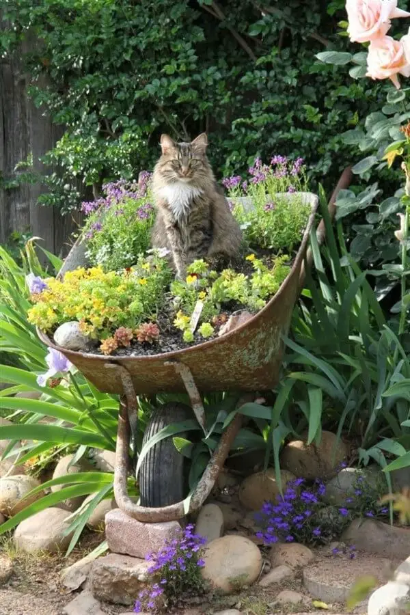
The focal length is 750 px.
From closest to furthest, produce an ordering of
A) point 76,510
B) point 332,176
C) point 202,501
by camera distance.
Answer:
point 202,501, point 76,510, point 332,176

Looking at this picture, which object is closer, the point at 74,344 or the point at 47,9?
the point at 74,344

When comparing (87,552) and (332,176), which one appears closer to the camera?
(87,552)

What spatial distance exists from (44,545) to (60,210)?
113 inches

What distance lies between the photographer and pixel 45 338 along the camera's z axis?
262 cm

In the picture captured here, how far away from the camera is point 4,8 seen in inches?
189

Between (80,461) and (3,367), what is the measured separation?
0.56 meters

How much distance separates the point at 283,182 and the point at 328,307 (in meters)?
0.81

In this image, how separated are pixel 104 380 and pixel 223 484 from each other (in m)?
0.75

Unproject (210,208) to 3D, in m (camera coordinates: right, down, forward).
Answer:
(0.02, -0.41, 3.10)

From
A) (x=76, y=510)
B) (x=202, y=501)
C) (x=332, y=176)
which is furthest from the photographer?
(x=332, y=176)

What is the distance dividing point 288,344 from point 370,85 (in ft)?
6.32

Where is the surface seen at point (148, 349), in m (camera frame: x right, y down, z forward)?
(-0.20, 0.15, 2.63)

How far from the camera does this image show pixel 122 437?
2.71m

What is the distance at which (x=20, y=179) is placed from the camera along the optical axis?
5031 millimetres

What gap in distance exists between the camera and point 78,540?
2.91 metres

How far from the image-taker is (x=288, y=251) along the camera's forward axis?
340cm

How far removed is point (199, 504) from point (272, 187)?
171 cm

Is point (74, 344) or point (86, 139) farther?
point (86, 139)

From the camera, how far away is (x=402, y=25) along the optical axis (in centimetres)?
400

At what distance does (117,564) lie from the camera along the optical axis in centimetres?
244

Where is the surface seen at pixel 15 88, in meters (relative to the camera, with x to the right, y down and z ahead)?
(-1.31, -1.51, 5.16)

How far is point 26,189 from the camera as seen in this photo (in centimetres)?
525
